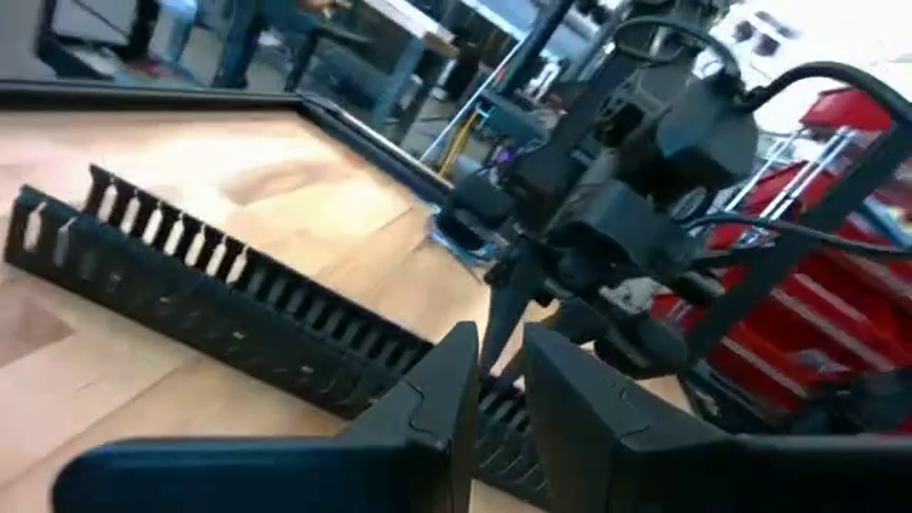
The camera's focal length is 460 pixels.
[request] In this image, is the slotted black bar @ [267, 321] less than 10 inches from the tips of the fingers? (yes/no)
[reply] yes
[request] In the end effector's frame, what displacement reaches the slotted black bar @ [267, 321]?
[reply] 4.7 inches to the left; 2.6 inches down; 5.4 inches forward
